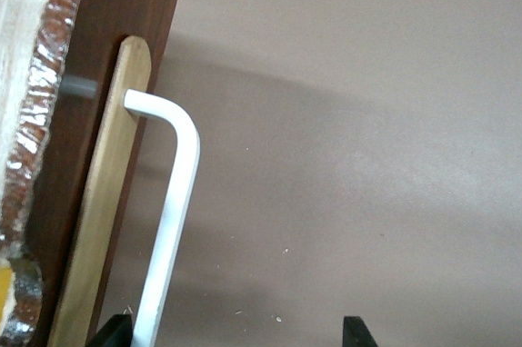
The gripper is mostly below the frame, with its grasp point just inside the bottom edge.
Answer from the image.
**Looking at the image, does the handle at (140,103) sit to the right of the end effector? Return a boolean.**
false

